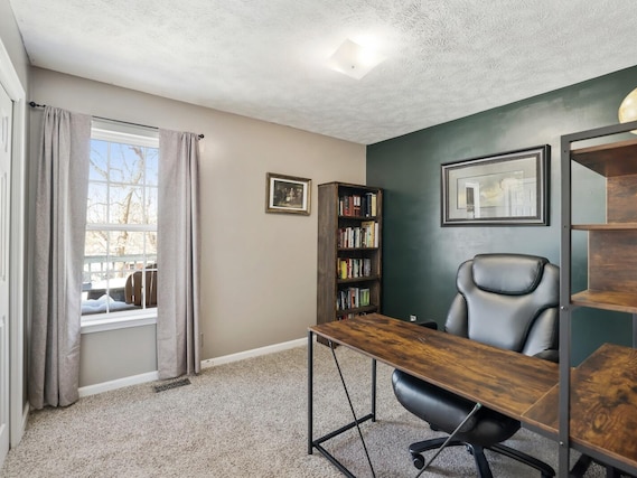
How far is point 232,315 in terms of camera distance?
3.23 m

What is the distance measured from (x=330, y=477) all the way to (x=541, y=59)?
2.81 metres

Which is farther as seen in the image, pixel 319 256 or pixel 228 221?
pixel 319 256

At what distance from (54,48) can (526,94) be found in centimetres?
343

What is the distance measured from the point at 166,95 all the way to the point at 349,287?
274 centimetres

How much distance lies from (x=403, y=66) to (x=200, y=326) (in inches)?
105

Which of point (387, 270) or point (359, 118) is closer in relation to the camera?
point (359, 118)

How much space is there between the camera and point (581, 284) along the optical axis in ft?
8.11

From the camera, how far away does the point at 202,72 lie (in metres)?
2.40

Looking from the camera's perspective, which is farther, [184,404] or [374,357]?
[184,404]

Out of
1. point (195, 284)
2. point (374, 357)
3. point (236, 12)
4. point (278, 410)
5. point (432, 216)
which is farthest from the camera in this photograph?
point (432, 216)

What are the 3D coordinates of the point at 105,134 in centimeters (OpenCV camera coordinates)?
(-171, -84, 268)

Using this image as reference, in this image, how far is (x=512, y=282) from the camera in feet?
6.42

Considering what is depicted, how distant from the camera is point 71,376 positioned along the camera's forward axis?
2.37m

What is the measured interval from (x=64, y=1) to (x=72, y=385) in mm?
2395

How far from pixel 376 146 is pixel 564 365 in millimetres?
3586

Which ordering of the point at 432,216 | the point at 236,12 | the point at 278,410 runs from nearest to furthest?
the point at 236,12 < the point at 278,410 < the point at 432,216

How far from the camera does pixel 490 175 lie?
3.01m

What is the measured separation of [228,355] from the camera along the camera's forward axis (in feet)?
10.5

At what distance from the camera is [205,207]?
305 centimetres

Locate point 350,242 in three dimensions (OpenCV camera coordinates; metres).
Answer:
(0.38, 0.04, 3.82)

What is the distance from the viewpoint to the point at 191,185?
2846mm

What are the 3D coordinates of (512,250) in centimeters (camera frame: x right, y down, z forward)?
(170, 10, 288)
